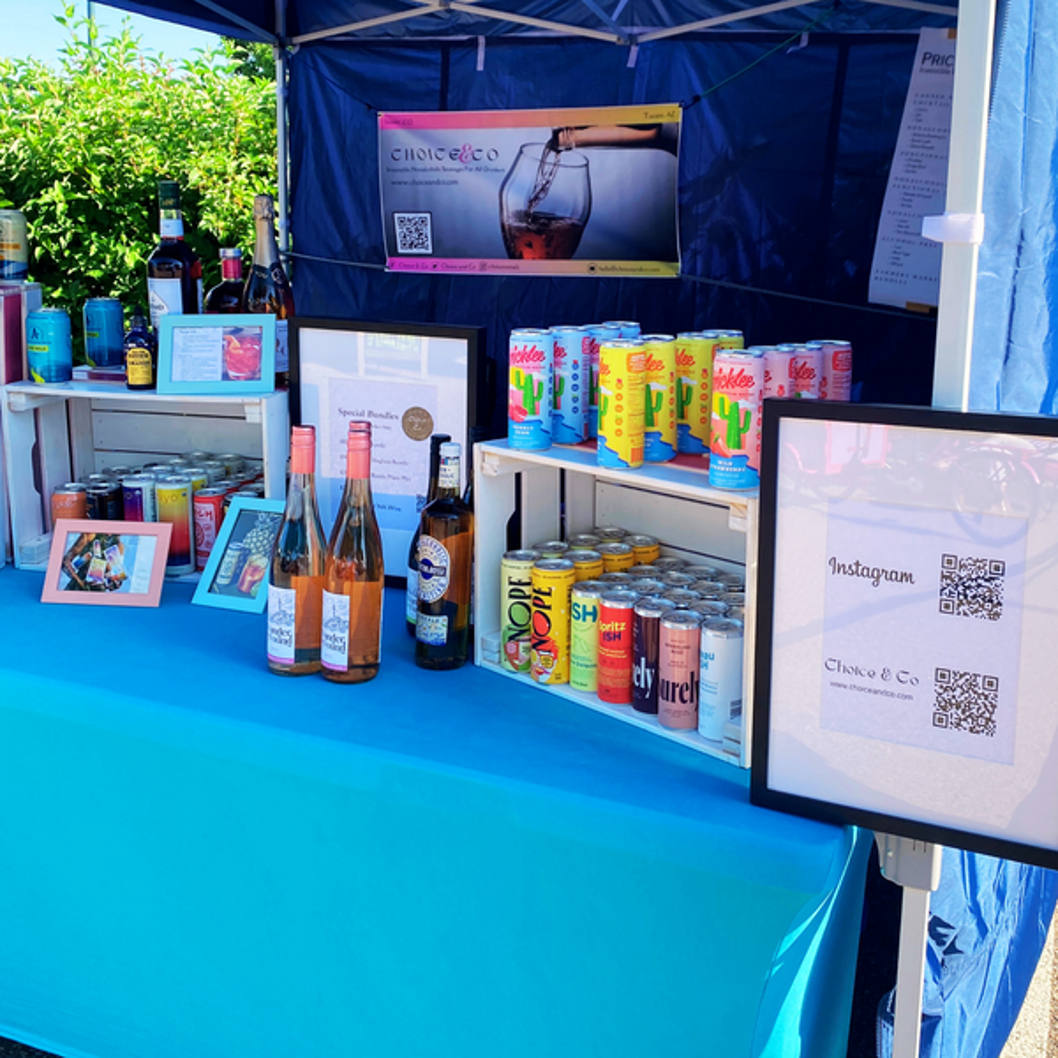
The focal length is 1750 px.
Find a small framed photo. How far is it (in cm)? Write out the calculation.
Pixel: (106, 563)
Endpoints: (48, 568), (168, 554)
Size in the image = sqrt((168 - 48)**2 + (568 - 554)**2) = 121 px
True size ~ 17.5 cm
Depth = focal length * true size / size in the image = 1750 * 17.5 / 121 = 253.1 cm
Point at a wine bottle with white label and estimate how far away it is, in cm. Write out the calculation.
Pixel: (353, 573)
Endpoints: (350, 681), (360, 422)
Size in the image = sqrt((360 - 350)**2 + (681 - 422)**2) = 259 px
True size ~ 32.5 cm
Depth = focal length * true size / size in the image = 1750 * 32.5 / 259 = 219.6 cm
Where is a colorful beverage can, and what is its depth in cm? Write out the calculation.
Pixel: (736, 420)
Endpoints: (734, 487), (737, 353)
Size in the image = sqrt((737 - 734)**2 + (487 - 353)**2) = 134 px
True size ~ 15.1 cm
Depth = focal length * true size / size in the image = 1750 * 15.1 / 134 = 197.2 cm
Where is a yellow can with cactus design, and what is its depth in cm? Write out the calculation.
Pixel: (621, 404)
Endpoints: (621, 468), (623, 341)
Size in the image = sqrt((623 - 621)**2 + (468 - 341)**2) = 127 px
True size ~ 15.0 cm
Depth = focal length * true size / size in the image = 1750 * 15.0 / 127 = 206.7 cm
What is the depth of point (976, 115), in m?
1.76
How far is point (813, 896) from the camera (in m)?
1.81
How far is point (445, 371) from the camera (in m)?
2.40
